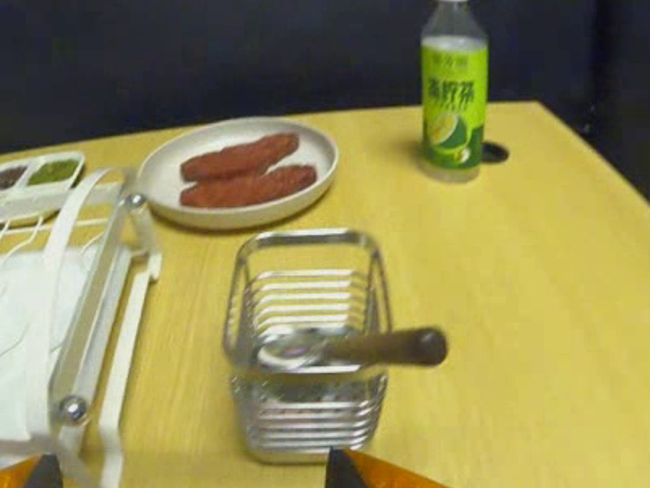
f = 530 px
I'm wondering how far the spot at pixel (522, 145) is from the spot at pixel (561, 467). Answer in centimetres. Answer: 41.3 cm.
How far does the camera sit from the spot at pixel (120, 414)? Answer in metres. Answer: 0.285 m.
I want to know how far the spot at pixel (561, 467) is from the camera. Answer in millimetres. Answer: 243 mm.
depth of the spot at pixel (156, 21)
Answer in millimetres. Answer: 633 mm.
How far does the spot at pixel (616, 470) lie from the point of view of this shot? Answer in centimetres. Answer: 23.4 cm.
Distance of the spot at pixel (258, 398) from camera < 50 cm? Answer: Yes.
